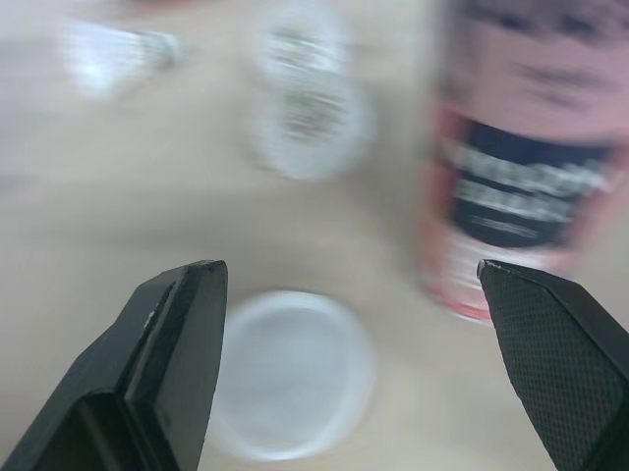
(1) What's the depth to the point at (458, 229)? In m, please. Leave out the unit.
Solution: 0.126
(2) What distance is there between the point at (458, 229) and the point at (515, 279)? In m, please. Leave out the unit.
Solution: 0.044
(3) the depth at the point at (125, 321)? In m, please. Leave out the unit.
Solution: 0.064
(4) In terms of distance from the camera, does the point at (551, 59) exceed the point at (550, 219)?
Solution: no
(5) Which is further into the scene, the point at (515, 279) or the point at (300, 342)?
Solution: point at (300, 342)
